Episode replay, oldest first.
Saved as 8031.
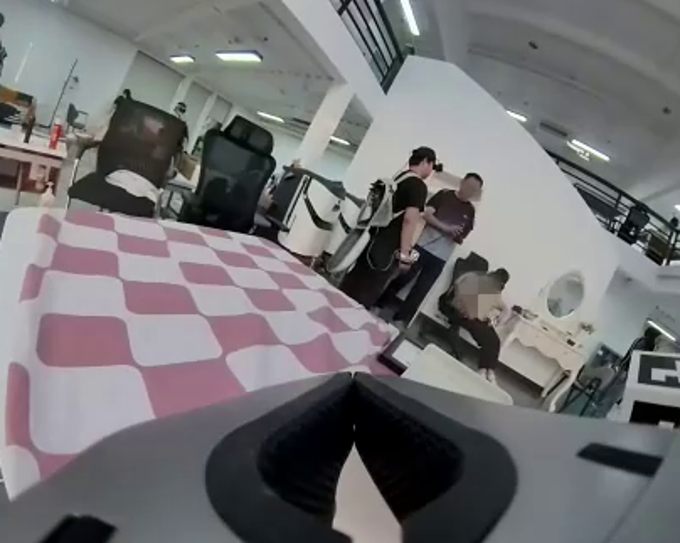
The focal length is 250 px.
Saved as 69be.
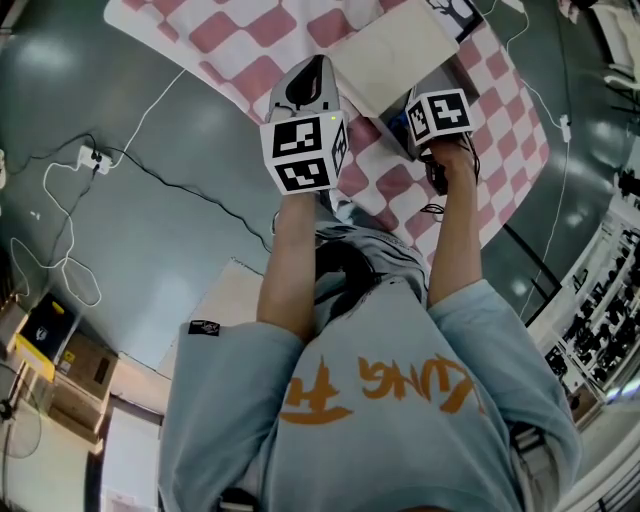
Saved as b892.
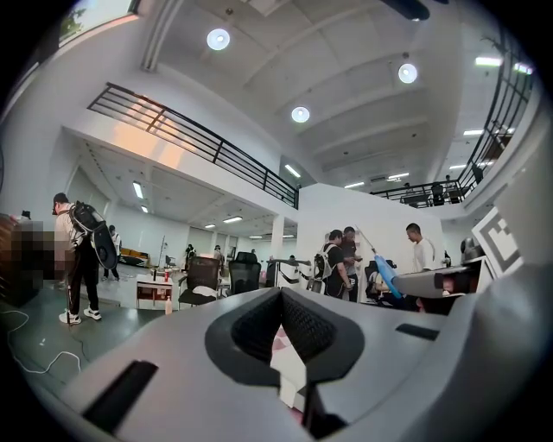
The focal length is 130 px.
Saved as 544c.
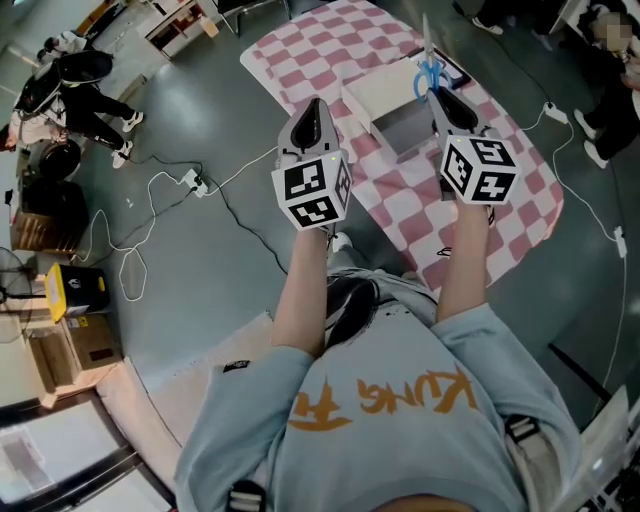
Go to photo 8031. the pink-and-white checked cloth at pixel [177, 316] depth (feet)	0.9
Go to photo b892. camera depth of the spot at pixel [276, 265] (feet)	9.0
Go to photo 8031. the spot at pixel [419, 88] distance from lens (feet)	10.2
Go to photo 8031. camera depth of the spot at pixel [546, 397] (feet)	8.1
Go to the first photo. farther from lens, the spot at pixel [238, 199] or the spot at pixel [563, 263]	spot at pixel [563, 263]
